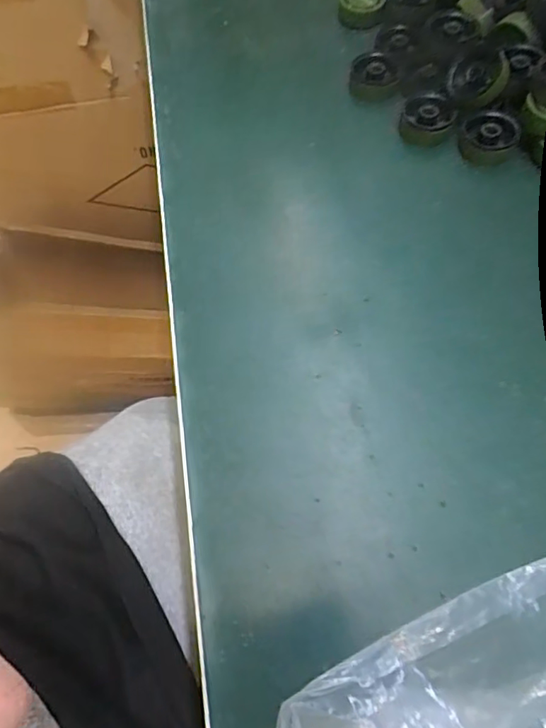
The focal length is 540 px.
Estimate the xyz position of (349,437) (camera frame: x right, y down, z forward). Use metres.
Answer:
(0.028, 0.027, 0.194)

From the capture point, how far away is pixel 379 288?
0.739 ft

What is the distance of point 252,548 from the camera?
17.8 cm

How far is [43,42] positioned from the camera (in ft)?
2.252

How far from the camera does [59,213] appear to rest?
920mm

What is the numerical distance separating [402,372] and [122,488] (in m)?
0.247

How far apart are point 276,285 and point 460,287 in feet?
0.255

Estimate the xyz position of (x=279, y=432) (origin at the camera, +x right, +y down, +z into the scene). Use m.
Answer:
(0.002, 0.025, 0.197)

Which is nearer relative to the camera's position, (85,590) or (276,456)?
(276,456)

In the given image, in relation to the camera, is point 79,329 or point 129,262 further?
point 129,262

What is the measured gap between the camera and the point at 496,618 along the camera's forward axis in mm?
107

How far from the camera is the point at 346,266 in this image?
0.758 feet

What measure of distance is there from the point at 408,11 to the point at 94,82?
1.933 feet

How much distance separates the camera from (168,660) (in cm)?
33.5

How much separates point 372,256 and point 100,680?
11.59 inches

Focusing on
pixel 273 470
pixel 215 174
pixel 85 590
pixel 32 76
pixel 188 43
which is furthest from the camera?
pixel 32 76

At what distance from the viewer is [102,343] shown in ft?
2.562

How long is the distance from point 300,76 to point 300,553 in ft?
0.808

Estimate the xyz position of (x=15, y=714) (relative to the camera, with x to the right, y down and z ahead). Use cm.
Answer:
(-5.4, 7.3, 11.2)

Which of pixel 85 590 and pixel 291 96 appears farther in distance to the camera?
pixel 85 590

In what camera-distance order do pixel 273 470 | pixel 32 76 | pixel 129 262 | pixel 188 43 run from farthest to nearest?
pixel 129 262, pixel 32 76, pixel 188 43, pixel 273 470

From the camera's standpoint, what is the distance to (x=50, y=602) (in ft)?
1.100

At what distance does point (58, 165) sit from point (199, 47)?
0.632 metres
